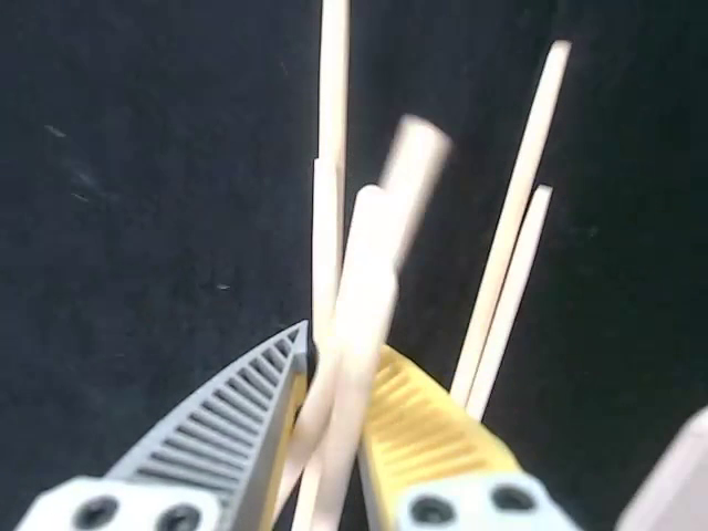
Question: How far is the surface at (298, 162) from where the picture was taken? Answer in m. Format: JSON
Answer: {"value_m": 0.142}

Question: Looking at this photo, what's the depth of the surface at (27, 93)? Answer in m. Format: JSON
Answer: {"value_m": 0.139}

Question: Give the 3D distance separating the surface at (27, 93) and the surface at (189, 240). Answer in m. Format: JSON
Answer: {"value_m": 0.059}

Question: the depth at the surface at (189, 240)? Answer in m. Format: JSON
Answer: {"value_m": 0.149}

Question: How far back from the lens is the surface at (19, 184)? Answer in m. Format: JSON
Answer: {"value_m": 0.146}

